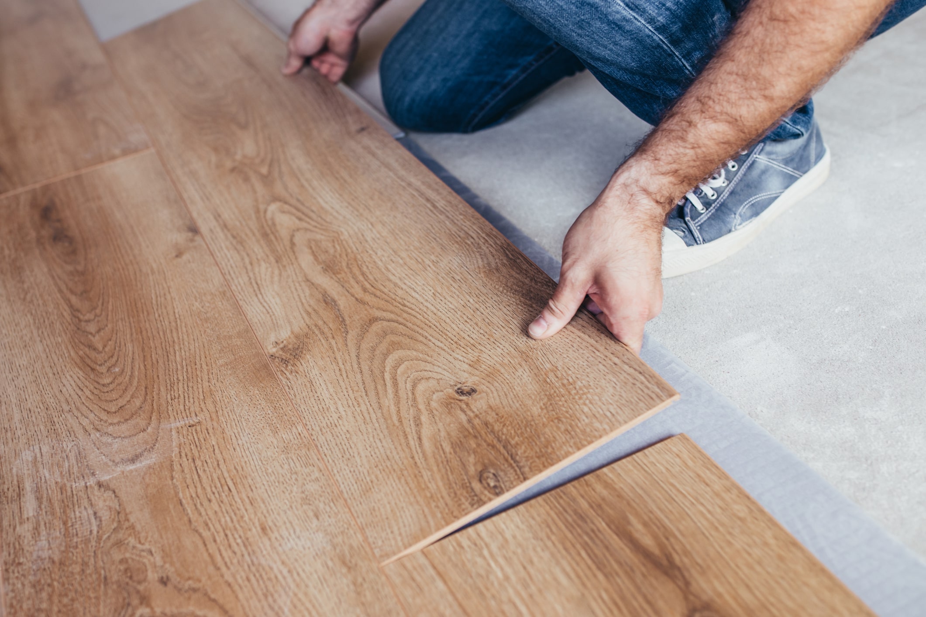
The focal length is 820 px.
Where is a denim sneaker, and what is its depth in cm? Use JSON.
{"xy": [741, 202], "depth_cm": 91.6}
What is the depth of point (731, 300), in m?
0.878
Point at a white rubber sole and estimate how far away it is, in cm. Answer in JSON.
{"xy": [745, 231], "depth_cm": 91.8}
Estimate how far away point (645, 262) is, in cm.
71.6
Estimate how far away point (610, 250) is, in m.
0.718
